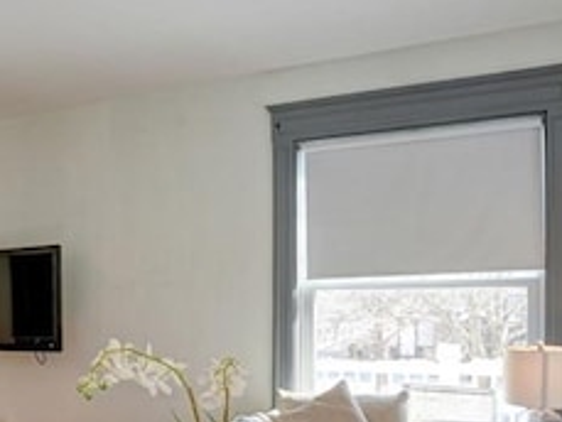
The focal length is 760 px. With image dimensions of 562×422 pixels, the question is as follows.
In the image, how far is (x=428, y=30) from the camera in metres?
4.03

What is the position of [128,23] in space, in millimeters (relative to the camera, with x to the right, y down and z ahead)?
(-724, -865, 3625)

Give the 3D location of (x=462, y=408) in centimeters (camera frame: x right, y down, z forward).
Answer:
(88, 101, 399)

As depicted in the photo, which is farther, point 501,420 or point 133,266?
point 133,266

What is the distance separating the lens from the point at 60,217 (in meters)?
4.86

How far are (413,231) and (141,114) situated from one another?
1788mm

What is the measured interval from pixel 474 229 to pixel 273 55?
53.2 inches

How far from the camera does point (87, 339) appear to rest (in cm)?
471

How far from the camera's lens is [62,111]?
4.93m

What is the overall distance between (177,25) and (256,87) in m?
0.89

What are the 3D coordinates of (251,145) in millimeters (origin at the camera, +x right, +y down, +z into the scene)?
(-193, -357, 4481)

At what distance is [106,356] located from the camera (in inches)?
89.7

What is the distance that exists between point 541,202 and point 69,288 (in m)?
2.73

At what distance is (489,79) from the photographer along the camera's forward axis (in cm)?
409

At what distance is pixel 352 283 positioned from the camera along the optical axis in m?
4.24

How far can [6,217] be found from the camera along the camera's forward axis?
5.00 meters

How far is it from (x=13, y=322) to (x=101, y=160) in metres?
1.18

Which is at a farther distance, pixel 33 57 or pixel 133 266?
pixel 133 266

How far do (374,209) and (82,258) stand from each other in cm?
185

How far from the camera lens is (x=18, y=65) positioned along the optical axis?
159 inches
